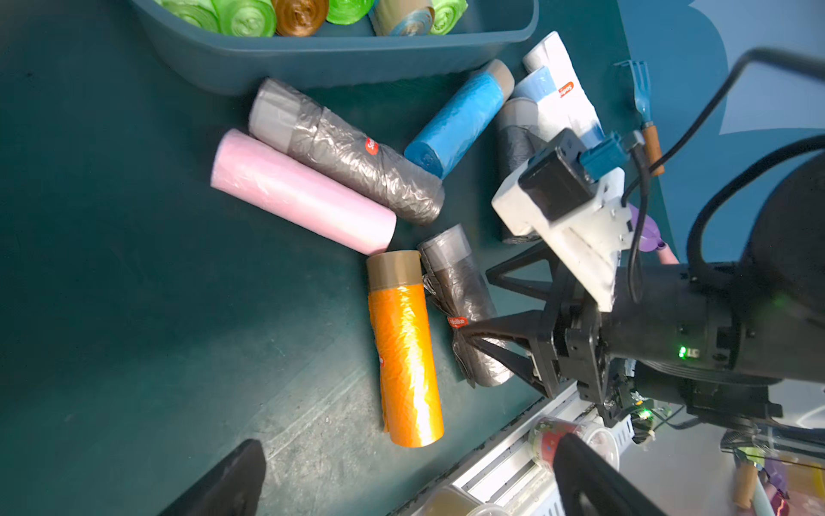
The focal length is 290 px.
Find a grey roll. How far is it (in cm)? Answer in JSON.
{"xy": [293, 124], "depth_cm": 19.7}
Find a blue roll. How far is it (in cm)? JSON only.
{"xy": [442, 142], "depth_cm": 26.0}
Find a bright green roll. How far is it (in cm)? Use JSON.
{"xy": [245, 16], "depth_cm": 19.7}
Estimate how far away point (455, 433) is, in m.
0.291
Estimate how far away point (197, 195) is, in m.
0.203
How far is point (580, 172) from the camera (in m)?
0.147
